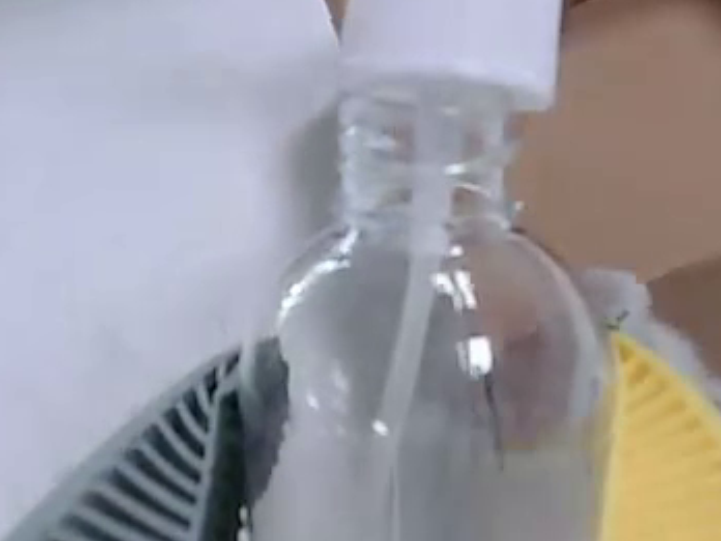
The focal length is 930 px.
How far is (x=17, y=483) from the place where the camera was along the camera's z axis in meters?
0.298

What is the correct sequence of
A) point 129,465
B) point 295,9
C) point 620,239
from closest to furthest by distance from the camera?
1. point 129,465
2. point 620,239
3. point 295,9

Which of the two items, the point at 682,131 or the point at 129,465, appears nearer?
the point at 129,465

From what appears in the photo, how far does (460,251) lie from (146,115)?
300 millimetres

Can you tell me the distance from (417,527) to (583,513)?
0.023m

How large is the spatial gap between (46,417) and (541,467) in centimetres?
22.2

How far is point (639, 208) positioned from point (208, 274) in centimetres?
14.7

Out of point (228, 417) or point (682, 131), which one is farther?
point (682, 131)

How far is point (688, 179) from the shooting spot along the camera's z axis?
0.965ft

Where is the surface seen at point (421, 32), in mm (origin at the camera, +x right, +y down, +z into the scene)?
(8, -30, 117)

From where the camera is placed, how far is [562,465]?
0.131 meters

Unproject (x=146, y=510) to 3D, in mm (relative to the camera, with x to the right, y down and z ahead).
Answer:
(-26, 29, 119)

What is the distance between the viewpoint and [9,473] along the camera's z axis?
301 mm

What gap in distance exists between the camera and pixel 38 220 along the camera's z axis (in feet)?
1.241

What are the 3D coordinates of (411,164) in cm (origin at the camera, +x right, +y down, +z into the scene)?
(0.7, -1.4, 12.6)

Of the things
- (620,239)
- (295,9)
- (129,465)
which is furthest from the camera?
(295,9)

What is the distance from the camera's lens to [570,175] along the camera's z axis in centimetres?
30.9

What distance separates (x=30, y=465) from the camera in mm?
301

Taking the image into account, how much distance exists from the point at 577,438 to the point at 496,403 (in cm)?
1.3

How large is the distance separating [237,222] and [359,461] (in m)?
0.216

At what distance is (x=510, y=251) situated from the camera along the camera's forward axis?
0.132 metres

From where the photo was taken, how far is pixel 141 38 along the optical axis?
43.9cm

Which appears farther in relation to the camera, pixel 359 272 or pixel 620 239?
pixel 620 239
